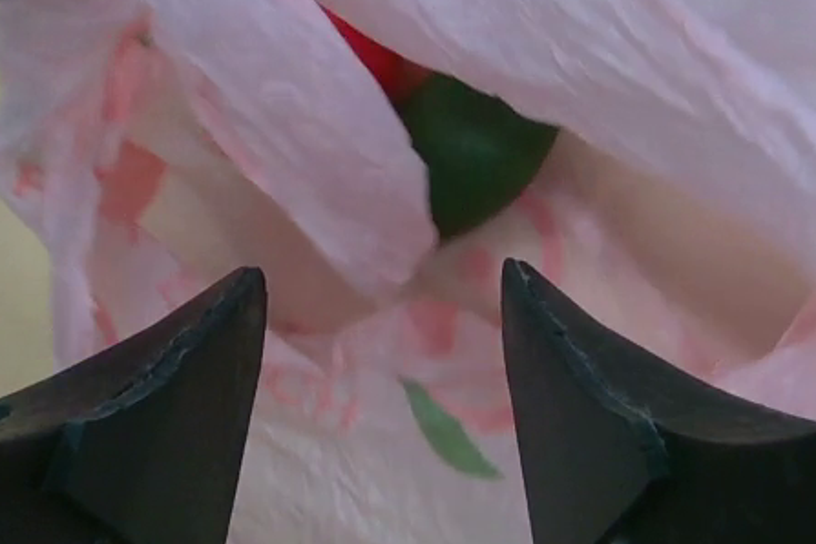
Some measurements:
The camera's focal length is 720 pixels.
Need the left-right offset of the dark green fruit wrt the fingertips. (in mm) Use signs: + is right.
+32
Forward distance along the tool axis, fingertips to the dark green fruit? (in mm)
90
